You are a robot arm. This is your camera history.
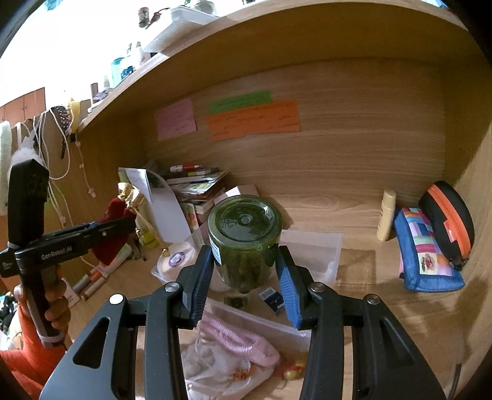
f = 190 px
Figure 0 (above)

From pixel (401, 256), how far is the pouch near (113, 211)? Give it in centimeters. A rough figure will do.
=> About 44cm, straight-line.
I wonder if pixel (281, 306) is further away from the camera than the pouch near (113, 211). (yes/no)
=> Yes
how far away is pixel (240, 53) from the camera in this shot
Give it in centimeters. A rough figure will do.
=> Depth: 18cm.
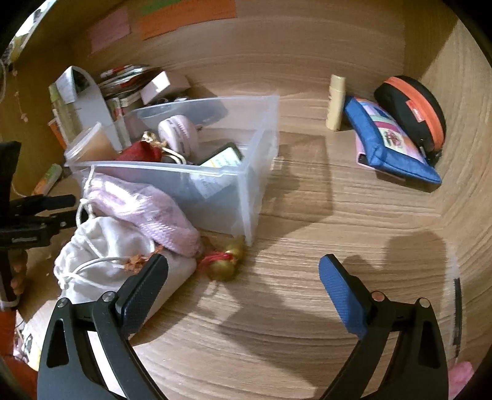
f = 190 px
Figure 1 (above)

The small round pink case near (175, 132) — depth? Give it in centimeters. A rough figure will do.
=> Roughly 20cm.
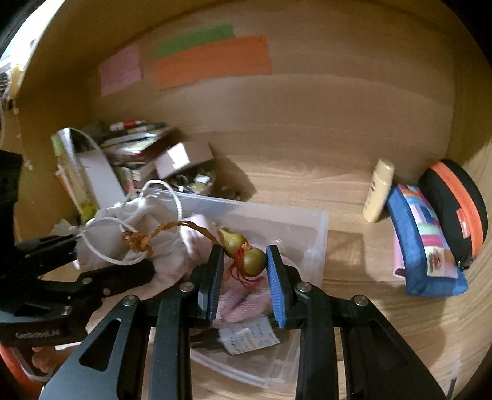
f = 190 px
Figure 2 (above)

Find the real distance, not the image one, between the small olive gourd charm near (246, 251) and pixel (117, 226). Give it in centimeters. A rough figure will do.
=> It comes to 9cm.
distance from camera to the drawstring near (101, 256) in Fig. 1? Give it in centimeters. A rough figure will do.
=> About 10cm.
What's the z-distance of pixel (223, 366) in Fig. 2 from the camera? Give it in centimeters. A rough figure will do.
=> I'd say 8cm.
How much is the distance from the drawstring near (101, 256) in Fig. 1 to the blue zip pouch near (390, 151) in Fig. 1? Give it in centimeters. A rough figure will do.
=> About 28cm, straight-line.
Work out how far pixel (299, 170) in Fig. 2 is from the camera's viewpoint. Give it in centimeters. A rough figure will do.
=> I'd say 30cm.
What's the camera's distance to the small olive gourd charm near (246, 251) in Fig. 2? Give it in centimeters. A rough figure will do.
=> Somewhere near 11cm.
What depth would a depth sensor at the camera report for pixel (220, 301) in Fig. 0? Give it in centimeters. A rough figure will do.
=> Close to 28cm.
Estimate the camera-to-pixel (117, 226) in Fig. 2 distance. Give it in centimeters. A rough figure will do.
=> About 11cm from the camera.
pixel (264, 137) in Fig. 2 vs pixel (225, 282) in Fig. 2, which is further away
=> It's pixel (264, 137) in Fig. 2.
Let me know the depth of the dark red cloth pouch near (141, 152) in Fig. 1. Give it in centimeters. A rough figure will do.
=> 18cm from the camera.
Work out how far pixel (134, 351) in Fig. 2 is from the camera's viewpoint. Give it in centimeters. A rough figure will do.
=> Somewhere near 4cm.
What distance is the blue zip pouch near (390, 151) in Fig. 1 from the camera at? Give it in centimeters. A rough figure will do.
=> About 16cm.
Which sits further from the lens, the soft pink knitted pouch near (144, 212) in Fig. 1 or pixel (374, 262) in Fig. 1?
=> Pixel (374, 262) in Fig. 1 is the farther one.
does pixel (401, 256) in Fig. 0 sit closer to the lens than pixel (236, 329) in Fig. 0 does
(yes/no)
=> No
